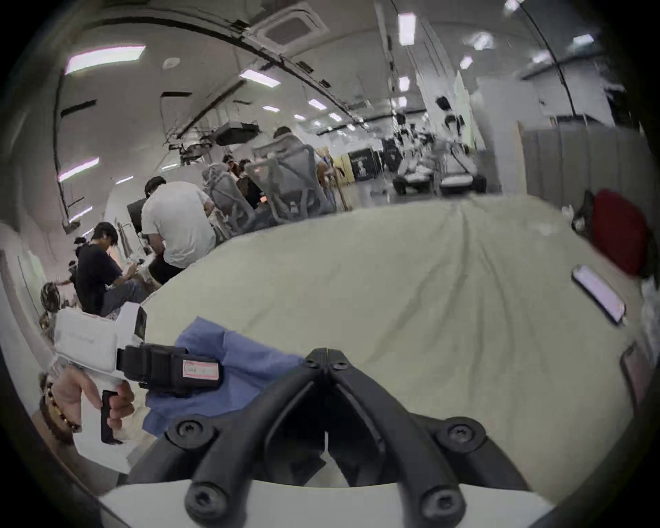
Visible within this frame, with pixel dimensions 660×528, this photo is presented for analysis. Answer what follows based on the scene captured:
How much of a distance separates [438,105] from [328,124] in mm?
5301

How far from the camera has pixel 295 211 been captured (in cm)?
140.3

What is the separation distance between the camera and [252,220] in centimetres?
176.1

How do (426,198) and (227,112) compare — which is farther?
(227,112)

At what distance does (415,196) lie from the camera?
10.151 ft

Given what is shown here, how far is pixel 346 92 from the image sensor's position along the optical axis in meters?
5.24

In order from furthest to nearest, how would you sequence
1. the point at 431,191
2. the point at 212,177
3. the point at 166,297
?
the point at 431,191, the point at 212,177, the point at 166,297

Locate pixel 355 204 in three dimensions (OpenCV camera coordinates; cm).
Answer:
(49.2, -117.8, 371.6)

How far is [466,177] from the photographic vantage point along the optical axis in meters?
2.11

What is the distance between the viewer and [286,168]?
46.67 inches

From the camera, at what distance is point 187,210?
1.11 metres

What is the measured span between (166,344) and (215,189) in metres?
1.60

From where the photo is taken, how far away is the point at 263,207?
1.82 metres

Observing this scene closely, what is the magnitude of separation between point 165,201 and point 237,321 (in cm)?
122.9

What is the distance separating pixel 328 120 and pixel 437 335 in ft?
25.86

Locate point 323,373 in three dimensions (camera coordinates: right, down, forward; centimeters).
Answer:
(-0.3, 5.3, 8.5)

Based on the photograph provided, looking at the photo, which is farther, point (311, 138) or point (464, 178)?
point (311, 138)

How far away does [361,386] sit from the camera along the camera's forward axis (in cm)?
7.0

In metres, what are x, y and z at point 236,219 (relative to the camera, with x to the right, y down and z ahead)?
(-0.900, -0.427, 1.716)

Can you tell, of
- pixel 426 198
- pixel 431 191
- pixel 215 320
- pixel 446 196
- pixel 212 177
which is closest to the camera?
pixel 215 320

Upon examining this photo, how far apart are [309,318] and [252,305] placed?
173mm

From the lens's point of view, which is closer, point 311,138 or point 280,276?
point 280,276

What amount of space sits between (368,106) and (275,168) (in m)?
6.80
